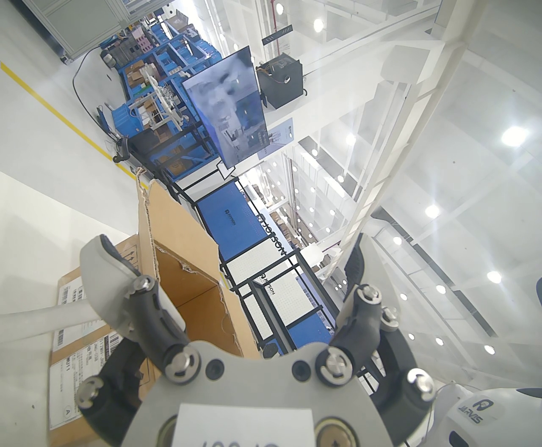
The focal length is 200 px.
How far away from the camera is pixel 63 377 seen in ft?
0.740

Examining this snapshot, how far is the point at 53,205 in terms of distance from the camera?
382mm

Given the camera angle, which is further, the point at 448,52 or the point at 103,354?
the point at 448,52

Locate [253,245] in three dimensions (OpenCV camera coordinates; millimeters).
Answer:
(-99, 321, 3646)

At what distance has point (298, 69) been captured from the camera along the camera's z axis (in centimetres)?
337.6

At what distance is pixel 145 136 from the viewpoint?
2360mm

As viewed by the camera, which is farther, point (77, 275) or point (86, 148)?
point (86, 148)

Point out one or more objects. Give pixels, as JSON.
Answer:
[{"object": "box", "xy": [186, 271]}]

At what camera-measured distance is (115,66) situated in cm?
449.0

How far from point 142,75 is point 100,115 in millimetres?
2994

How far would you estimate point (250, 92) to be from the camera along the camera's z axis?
8.193 ft

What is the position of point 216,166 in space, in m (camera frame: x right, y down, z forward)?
(-0.725, -1.048, 3.461)

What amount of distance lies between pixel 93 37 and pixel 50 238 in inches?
125.07

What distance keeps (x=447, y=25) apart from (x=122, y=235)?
6089 mm

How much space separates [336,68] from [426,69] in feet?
6.195

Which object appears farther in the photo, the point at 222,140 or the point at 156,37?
the point at 156,37

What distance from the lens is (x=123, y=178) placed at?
2.119 metres

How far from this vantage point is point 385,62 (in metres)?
4.119
